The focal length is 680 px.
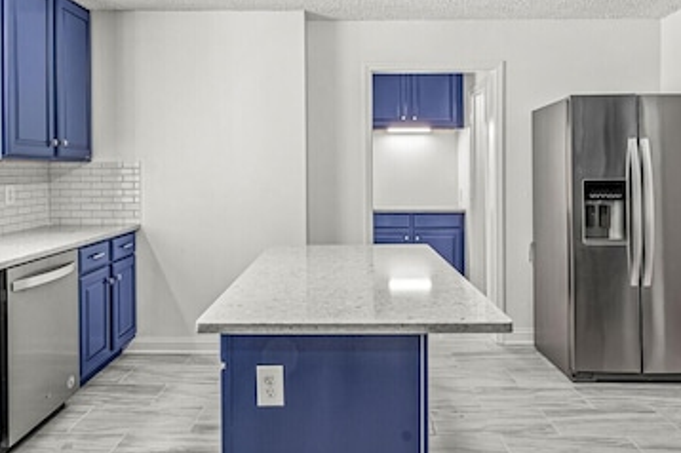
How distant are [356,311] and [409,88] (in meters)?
5.11

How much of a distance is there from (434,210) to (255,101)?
9.59 feet

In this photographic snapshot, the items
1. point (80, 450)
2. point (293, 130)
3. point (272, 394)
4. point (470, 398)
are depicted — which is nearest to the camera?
point (272, 394)

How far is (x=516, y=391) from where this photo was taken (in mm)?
3933

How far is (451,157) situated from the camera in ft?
24.0

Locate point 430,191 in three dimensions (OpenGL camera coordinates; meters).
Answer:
(0.97, 0.38, -7.34)

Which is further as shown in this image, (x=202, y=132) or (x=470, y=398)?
(x=202, y=132)

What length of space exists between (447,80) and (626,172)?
9.97ft

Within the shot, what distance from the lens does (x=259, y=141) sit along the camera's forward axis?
15.2ft

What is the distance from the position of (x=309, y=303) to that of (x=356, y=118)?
299 centimetres

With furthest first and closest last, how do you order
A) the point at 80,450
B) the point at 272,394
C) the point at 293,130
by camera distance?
the point at 293,130 → the point at 80,450 → the point at 272,394

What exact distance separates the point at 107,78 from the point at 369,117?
183cm

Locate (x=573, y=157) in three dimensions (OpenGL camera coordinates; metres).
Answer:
(1.35, 0.41, -3.98)

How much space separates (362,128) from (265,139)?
71 cm

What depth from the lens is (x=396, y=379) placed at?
2.02 metres

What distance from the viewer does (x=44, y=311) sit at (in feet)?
10.7

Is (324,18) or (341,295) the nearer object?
(341,295)

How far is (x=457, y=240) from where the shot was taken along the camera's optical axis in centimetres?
694

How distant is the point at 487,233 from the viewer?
200 inches

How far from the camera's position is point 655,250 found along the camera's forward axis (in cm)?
392

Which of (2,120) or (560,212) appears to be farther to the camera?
(560,212)

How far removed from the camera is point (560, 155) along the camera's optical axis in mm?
4100

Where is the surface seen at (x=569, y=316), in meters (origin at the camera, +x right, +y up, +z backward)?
(1.34, -0.52, -4.06)
